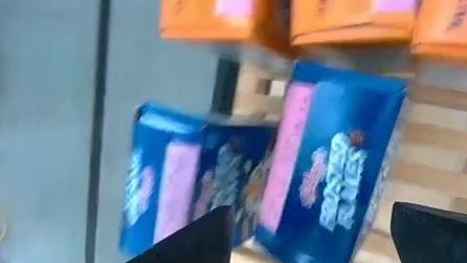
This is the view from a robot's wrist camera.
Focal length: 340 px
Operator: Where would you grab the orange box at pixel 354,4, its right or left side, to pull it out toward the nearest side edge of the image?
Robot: right
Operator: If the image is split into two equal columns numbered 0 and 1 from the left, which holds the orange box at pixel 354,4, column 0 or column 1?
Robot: column 1
